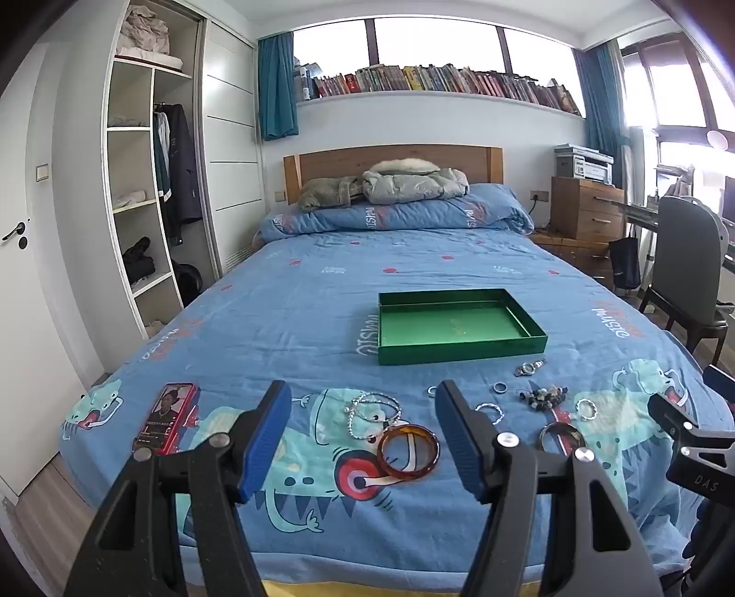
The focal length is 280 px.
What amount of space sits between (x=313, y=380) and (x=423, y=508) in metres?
0.260

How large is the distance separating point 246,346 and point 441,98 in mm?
2010

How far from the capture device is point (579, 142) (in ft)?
4.763

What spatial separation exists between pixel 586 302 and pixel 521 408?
1.557 ft

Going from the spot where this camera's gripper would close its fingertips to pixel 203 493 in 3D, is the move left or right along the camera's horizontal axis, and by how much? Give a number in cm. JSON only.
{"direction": "left", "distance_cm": 4.0}

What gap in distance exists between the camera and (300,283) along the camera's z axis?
2.705 ft

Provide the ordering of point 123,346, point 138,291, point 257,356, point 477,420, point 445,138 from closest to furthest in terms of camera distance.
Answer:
point 477,420, point 257,356, point 123,346, point 138,291, point 445,138

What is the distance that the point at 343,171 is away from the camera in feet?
5.890

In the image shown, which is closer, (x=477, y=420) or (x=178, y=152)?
(x=477, y=420)

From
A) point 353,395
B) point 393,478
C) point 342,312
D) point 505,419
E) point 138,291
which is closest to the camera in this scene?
point 393,478

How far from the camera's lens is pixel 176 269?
1.300 metres

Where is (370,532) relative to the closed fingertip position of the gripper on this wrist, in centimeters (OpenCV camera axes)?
(0.7, 18.7, 8.5)

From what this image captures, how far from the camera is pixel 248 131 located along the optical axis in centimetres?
161.4

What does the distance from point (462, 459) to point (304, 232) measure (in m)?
1.526

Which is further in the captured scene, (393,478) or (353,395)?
(353,395)

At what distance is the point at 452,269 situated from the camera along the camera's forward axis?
33.00 inches

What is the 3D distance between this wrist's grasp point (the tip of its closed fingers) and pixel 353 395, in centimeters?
27.6

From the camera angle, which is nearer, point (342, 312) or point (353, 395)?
point (353, 395)

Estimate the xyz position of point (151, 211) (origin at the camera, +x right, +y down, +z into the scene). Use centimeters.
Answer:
(-102.4, -47.1, 101.5)

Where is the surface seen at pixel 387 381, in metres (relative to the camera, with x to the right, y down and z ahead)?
(0.035, 0.108, 0.415)

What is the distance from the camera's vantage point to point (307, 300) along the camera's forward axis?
704 millimetres

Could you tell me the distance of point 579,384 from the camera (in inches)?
13.32

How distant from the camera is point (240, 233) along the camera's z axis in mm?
1676

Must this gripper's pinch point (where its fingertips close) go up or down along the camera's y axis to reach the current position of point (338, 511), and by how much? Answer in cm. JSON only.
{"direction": "down", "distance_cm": 17.7}

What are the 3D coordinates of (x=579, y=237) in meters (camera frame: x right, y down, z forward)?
(1.463, -0.492, 1.460)

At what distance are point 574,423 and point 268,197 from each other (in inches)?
88.16

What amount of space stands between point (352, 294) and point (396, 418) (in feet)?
1.345
